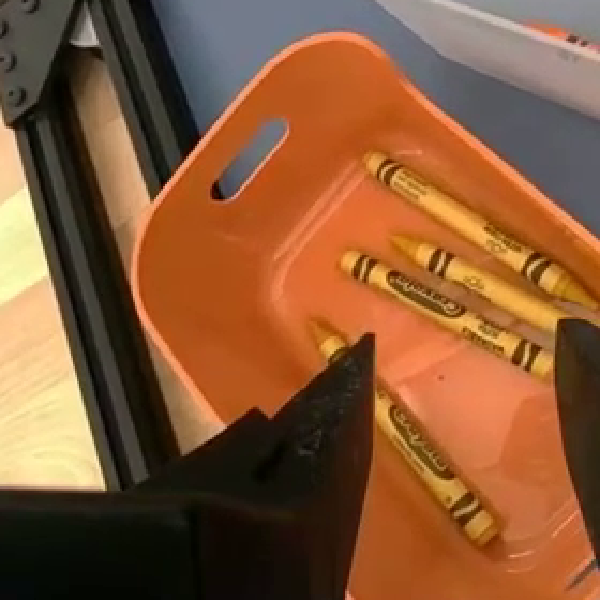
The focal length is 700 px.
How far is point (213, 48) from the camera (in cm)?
29.2
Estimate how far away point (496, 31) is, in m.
0.178
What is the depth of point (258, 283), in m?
0.246
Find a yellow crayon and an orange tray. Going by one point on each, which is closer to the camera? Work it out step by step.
Yellow crayon: at (545, 275), depth ≈ 21.1 cm
Orange tray: at (236, 258), depth ≈ 23.9 cm
Comparison: 21.1 < 23.9
Answer: yellow crayon
